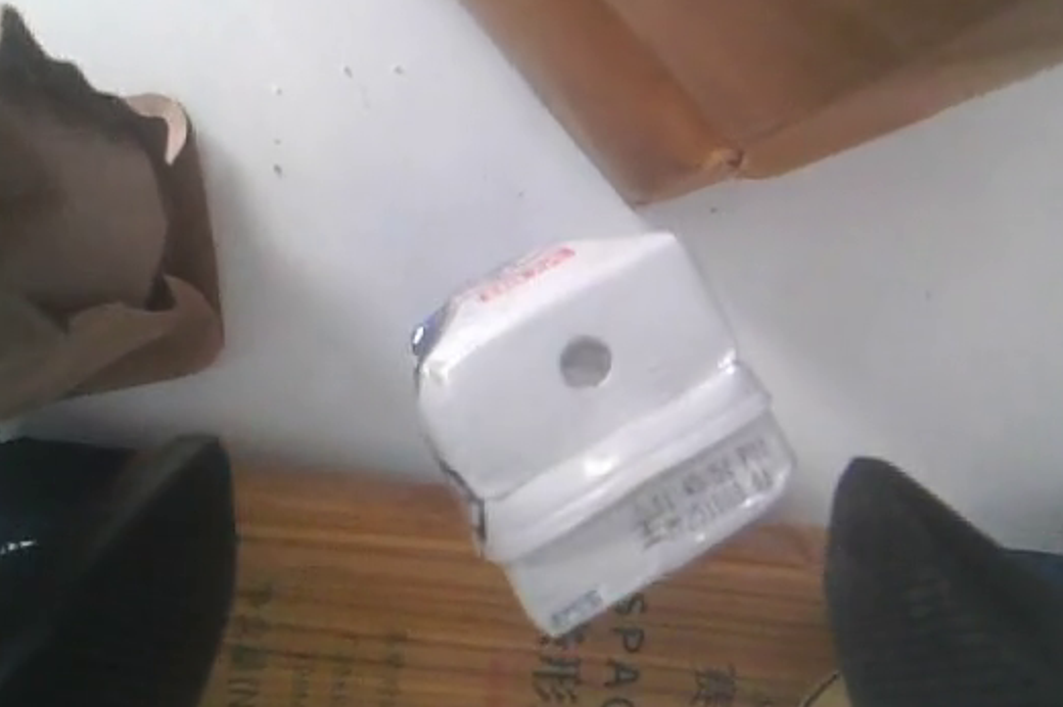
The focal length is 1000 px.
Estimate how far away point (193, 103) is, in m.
0.245
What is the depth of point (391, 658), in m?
0.213
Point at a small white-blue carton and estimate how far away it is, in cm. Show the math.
Position in the image: (587, 417)
Edge pixels: (462, 489), (733, 341)
Size in pixels = sqrt((733 - 462)**2 + (489 - 341)**2) = 309 px
Physical size ~ 4.4 cm
Depth = focal length * physical size / size in pixels = 1000 * 4.4 / 309 = 14.2 cm
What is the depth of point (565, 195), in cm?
25.1
